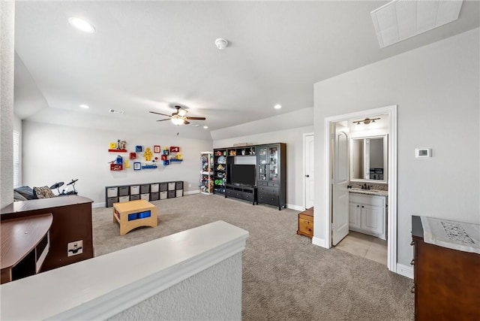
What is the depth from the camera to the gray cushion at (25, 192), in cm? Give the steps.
Opposite edges: (16, 187), (34, 198)
True size parallel to the image plane ≈ 32.8 cm
Size in the image = sqrt((34 - 16)^2 + (198 - 187)^2) = 21 px
Focal length ≈ 190 px
Depth = focal length * true size / size in the image = 190 * 32.8 / 21 = 296.8 cm
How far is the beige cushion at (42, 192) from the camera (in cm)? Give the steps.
Opposite edges: (33, 193), (52, 191)
True size parallel to the image plane ≈ 34.2 cm
Size in the image = sqrt((52 - 33)^2 + (193 - 191)^2) = 19 px
Depth = focal length * true size / size in the image = 190 * 34.2 / 19 = 342.0 cm
